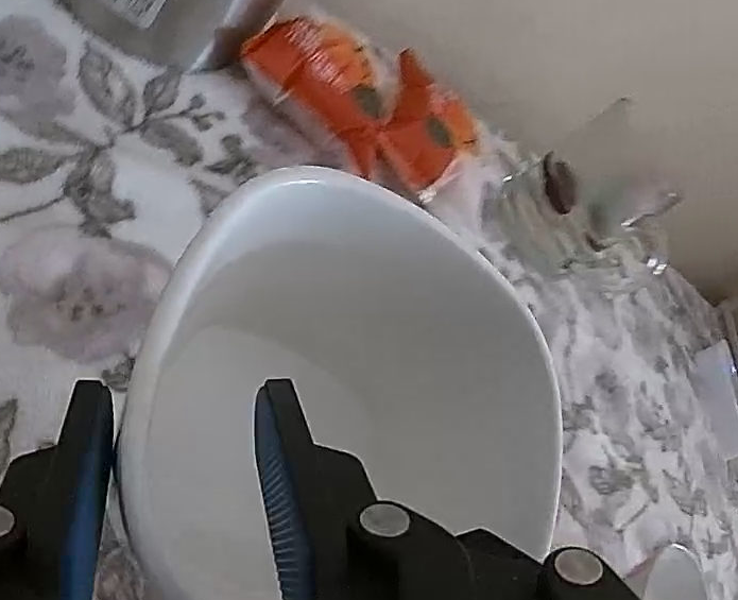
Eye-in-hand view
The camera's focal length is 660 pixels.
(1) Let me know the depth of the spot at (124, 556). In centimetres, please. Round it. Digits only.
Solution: 20
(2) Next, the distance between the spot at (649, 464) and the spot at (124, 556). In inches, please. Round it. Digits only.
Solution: 16
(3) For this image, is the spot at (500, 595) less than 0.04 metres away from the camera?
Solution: no
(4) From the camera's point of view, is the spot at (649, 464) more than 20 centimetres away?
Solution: yes
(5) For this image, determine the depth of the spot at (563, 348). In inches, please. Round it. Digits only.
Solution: 17
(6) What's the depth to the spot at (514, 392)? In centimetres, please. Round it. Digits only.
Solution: 17
